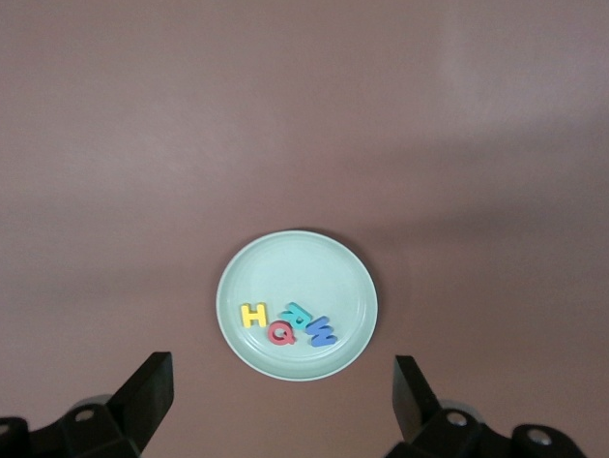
<question>Need depth of the mint plate at column 297, row 277 from the camera.</question>
<answer>about 479 mm</answer>
<question>In the actual world, the mint plate at column 297, row 277 is how far from pixel column 270, row 275?</question>
<answer>about 35 mm</answer>
<question>Straight-line distance, pixel column 598, row 46 to pixel column 483, row 76?</question>
<answer>about 129 mm</answer>
<question>Length of the straight line joining pixel column 57, row 254 and pixel column 398, row 202?</question>
<answer>about 442 mm</answer>
<question>Please verify whether the lens is less than 700 mm from pixel column 57, row 254. (Y/N)</question>
<answer>Y</answer>
<question>Tell me how far into the scene pixel column 270, row 275 sits, measured from the camera.</question>
<answer>about 480 mm</answer>
<question>Give me the depth of pixel column 483, row 76.</question>
<answer>about 428 mm</answer>
<question>What's the camera's distance to pixel column 387, row 145?</question>
<answer>about 447 mm</answer>
